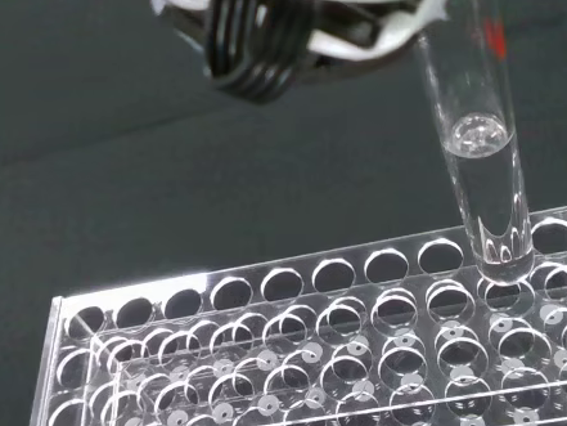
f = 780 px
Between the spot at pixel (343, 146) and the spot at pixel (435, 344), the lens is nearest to the spot at pixel (435, 344).
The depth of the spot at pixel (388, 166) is 47.2 cm.
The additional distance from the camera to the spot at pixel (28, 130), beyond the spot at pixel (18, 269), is 7.9 cm.
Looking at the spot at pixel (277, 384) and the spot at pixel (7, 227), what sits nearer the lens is the spot at pixel (277, 384).
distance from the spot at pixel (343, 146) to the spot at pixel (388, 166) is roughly 3.5 cm
